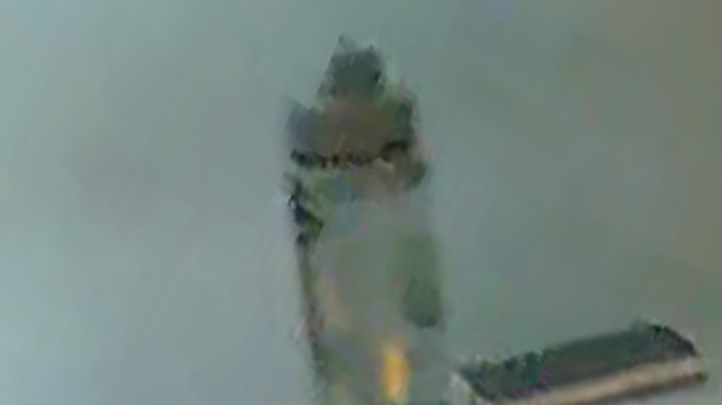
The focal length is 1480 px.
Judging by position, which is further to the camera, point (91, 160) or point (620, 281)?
point (620, 281)

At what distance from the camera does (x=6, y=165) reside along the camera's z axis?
3.668 ft

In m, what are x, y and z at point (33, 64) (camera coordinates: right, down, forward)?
(-0.243, -0.102, 1.102)

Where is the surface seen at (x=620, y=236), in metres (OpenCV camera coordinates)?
(0.210, 0.028, 1.197)

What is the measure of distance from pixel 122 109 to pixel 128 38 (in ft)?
0.17

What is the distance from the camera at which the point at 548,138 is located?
4.340ft

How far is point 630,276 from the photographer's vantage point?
1194 millimetres

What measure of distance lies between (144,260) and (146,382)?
91 mm

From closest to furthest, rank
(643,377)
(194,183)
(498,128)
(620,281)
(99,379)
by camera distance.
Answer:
(643,377), (194,183), (99,379), (620,281), (498,128)

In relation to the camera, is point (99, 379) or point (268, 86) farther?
point (99, 379)

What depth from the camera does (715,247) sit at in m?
1.06

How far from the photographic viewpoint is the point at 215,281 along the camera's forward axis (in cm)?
100.2

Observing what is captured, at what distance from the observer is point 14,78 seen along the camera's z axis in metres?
1.12

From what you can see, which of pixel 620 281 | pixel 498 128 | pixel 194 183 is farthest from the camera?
pixel 498 128

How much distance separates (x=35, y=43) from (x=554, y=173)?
479mm

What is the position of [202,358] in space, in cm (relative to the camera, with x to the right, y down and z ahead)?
(-11.1, 10.9, 102.8)

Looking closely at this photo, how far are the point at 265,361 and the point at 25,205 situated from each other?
0.25 metres

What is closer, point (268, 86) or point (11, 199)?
point (268, 86)

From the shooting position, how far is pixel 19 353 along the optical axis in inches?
44.34

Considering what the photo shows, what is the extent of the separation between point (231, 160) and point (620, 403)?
29.3 cm

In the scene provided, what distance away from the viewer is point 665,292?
1.16 m

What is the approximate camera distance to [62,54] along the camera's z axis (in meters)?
1.08

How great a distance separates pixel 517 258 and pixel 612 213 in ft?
0.64
